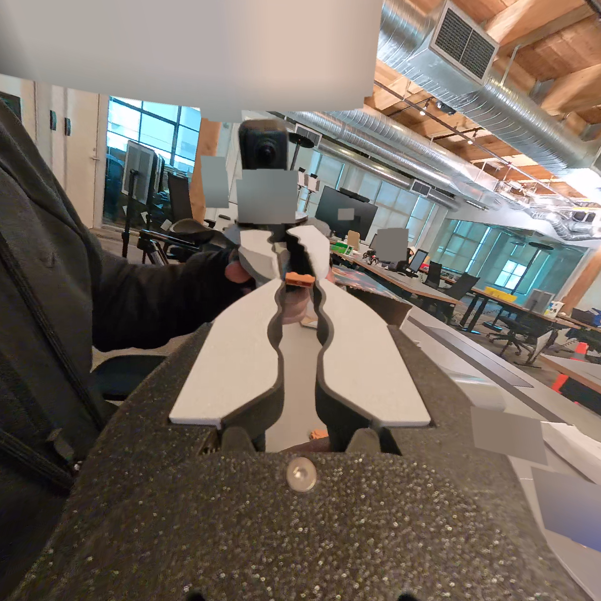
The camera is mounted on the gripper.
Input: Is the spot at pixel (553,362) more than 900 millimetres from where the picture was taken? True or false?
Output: true
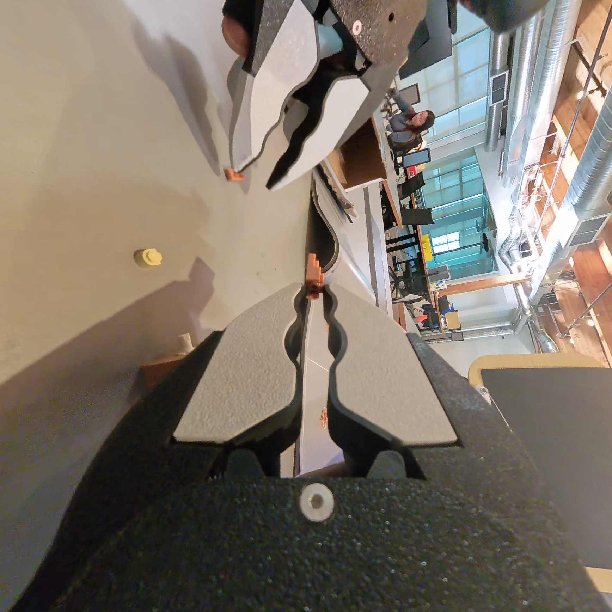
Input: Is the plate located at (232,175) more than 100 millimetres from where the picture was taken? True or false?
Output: true
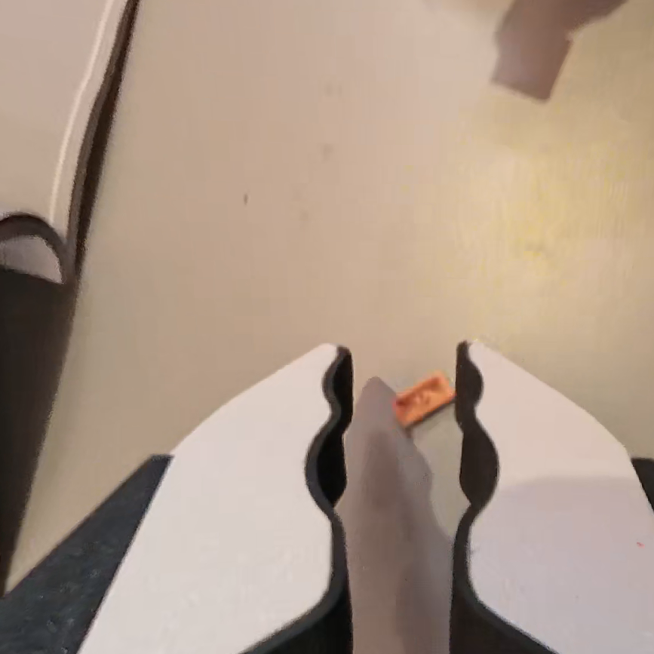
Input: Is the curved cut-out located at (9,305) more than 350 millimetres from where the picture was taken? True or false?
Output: false
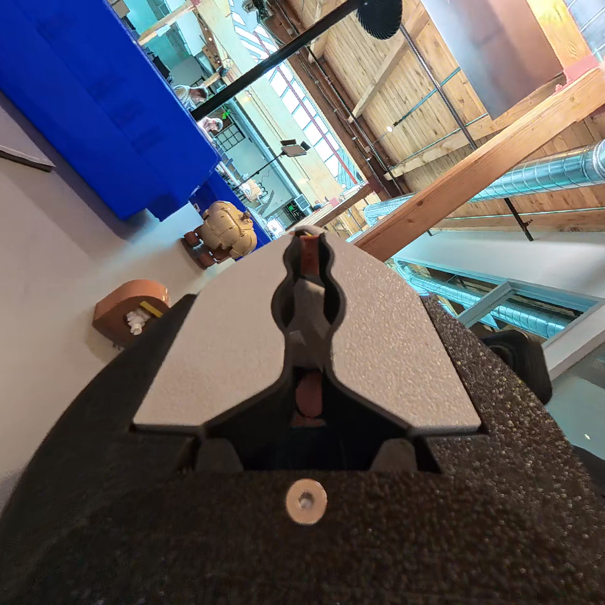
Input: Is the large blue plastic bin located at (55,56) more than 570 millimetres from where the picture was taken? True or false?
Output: false
